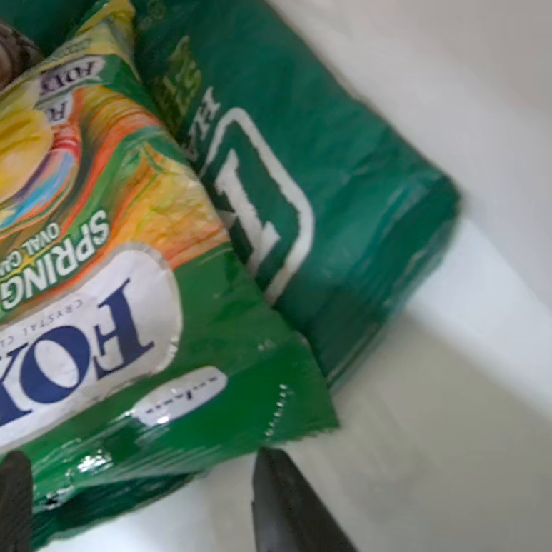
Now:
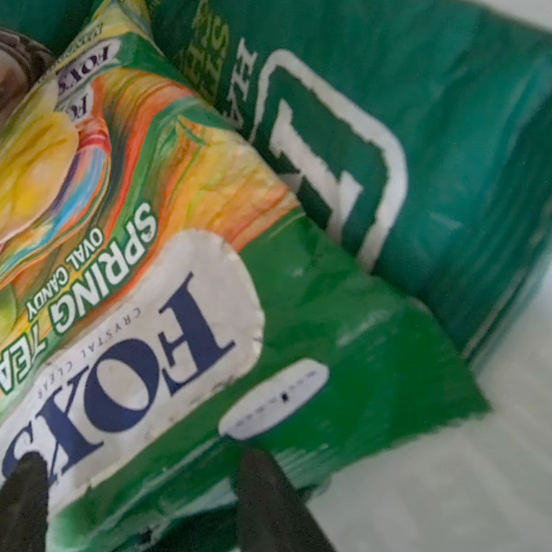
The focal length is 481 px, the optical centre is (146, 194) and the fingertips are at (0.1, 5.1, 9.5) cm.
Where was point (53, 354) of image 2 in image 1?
out of view
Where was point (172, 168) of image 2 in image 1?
[131, 186]
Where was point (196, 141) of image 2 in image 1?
[155, 168]
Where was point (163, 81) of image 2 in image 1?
[136, 107]
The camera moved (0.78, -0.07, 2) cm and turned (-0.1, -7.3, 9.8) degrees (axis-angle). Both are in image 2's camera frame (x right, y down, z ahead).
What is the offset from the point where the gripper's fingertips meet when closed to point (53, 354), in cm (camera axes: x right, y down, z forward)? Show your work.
Match in image 1: out of view, so can't triangulate
Depth by eye ≈ 13.1 cm
Right of the camera ≈ -2.5 cm
Down from the camera ≈ 4.0 cm
Offset = (right, down, depth) − fingertips = (-2.5, 4.0, 13.1) − (0.1, 5.1, 9.5) = (-2.6, -1.1, 3.6) cm
Between the fingers? no
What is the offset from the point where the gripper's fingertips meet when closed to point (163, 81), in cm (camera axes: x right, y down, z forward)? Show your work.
Match in image 1: (136, 107)
Lens distortion: small, but non-square pixels can throw off triangulation
Depth by eye ≈ 13.9 cm
Right of the camera ≈ 0.5 cm
Down from the camera ≈ -3.0 cm
Offset = (right, down, depth) − fingertips = (0.5, -3.0, 13.9) − (0.1, 5.1, 9.5) = (0.4, -8.1, 4.4) cm
Between the fingers? no
